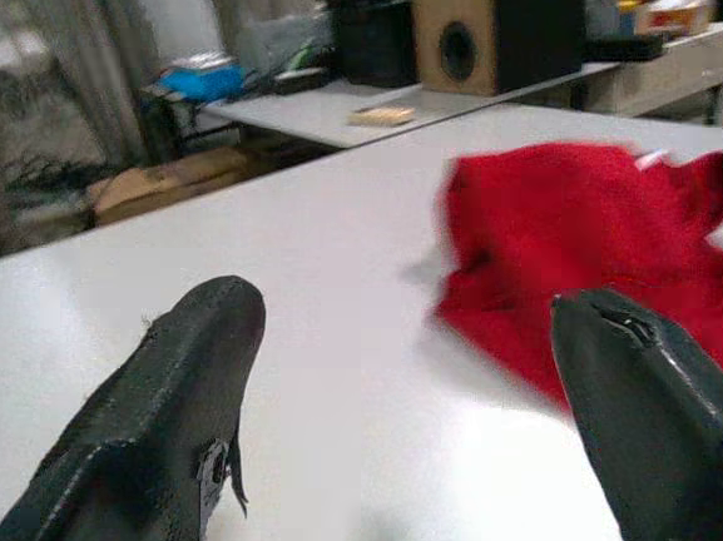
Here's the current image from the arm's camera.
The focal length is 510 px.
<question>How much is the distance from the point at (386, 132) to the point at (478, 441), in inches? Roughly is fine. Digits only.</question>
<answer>25</answer>
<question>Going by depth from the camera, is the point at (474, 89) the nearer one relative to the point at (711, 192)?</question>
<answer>Nope.</answer>
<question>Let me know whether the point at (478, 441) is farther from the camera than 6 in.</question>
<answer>Yep.</answer>
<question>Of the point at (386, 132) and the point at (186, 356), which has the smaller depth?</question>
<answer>point at (186, 356)</answer>
